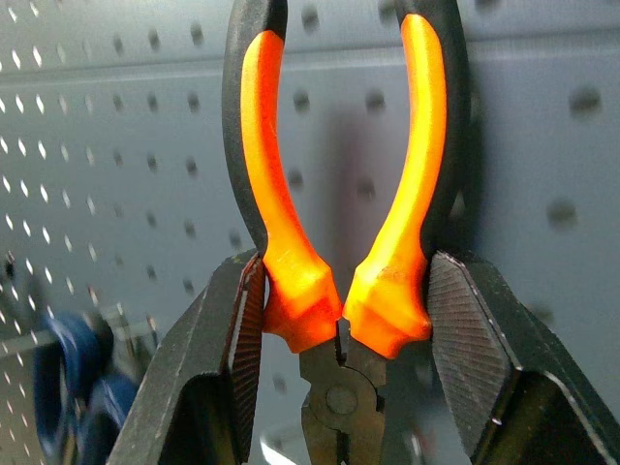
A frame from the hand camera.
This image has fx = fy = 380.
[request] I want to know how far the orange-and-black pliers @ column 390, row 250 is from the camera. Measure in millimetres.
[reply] 84
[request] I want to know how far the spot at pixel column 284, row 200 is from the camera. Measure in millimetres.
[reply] 86
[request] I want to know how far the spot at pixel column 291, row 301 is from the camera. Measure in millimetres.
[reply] 86
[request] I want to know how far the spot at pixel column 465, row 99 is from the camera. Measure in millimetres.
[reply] 80
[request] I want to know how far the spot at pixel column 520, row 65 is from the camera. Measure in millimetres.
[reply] 95
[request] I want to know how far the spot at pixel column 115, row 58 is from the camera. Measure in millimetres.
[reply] 171
